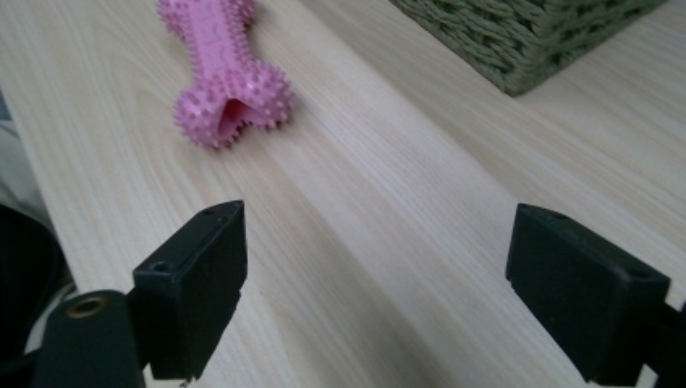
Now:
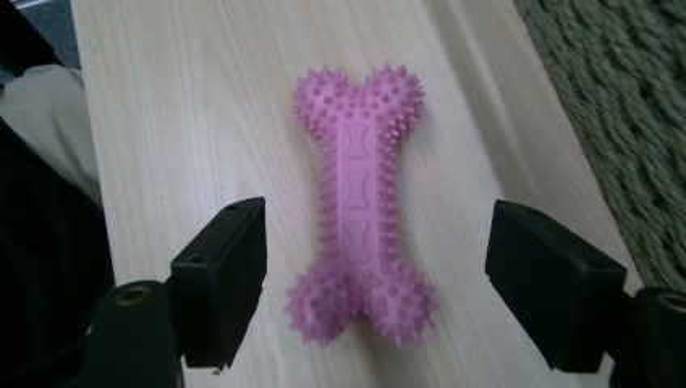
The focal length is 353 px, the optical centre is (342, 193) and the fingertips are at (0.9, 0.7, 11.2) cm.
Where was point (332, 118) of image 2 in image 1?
[184, 6]
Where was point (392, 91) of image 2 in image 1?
out of view
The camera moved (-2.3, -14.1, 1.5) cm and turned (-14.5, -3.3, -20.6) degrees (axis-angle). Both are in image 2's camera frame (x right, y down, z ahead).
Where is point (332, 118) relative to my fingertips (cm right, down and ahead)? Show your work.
Same point in image 1: (184, 6)
Lens distortion: small
Corrected for the turn = (184, 6) rotated by (14.5, 3.3, 20.6) degrees = (284, -175)
Parallax in y = -175 − 118 = -293 px
Pixels from centre = -175 − 193 = -368 px
Depth = (focal length × move down − pixels from centre × move ahead) ÷ parallax = (353 × (-14.1) − (-368) × 1.5) ÷ (-293) = (-4977.3 − (-552)) ÷ (-293) = -4425.3 ÷ (-293) = 15.1 cm
Right of the camera = (x − centre x) × depth ÷ focal length = (332 − 342) × 15.1 ÷ 353 = -0.4 cm
Down from the camera = (y − centre y) × depth ÷ focal length = (118 − 193) × 15.1 ÷ 353 = -3.2 cm
Offset = (right, down, depth) − fingertips = (-0.4, -3.2, 15.1) − (0.9, 0.7, 11.2) = (-1.3, -3.9, 3.9) cm
Would closing now pinch that exact spot? no
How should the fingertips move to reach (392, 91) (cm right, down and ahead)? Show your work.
Same point in image 1: out of view, so can't triangulate
Depth ≈ 15.1 cm
Right of the camera = (x − centre x) × depth ÷ focal length = (392 − 342) × 15.1 ÷ 353 = 2.1 cm
Down from the camera = (y − centre y) × depth ÷ focal length = (91 − 193) × 15.1 ÷ 353 = -4.4 cm
Offset = (right, down, depth) − fingertips = (2.1, -4.4, 15.1) − (0.9, 0.7, 11.2) = (1.2, -5.1, 3.9) cm
Would closing now pinch that exact spot? no
